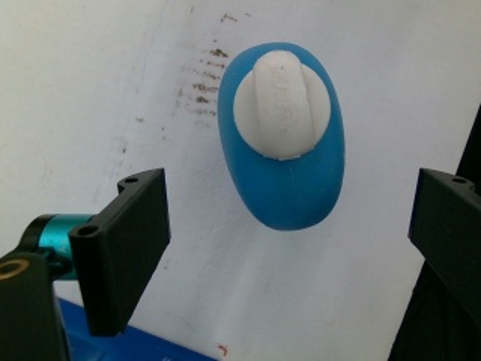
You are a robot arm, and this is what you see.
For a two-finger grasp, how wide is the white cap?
0.031 metres

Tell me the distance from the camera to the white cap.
0.100 metres

